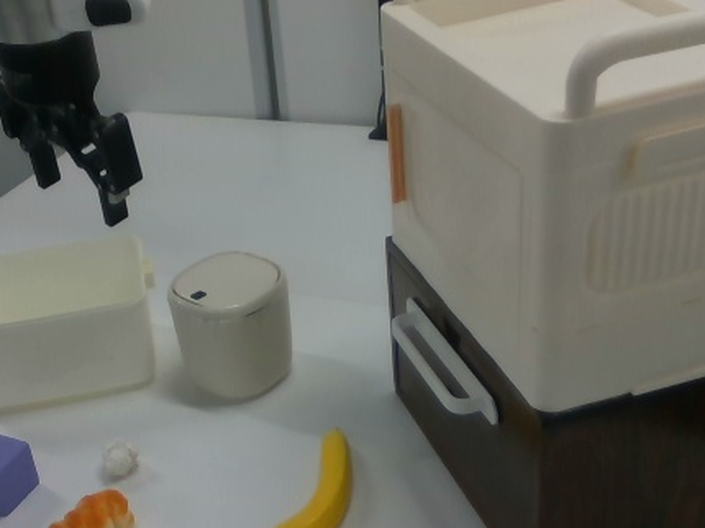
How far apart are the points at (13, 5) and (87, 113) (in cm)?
10.8
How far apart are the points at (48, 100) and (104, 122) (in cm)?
4.5
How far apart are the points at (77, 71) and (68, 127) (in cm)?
5.2
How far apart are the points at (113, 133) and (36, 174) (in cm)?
13.7
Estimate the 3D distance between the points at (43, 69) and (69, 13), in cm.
5.1
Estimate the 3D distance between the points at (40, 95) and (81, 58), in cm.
4.2
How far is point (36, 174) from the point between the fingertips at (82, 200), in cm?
4.9
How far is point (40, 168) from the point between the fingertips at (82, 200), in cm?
4.9
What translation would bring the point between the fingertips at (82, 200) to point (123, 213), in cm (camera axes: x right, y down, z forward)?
4.0, 1.6, -3.7
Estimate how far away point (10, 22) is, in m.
0.712
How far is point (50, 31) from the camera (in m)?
0.719
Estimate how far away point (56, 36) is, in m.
0.737
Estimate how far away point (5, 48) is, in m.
0.747
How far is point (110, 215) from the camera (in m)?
0.833
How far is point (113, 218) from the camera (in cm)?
83.4
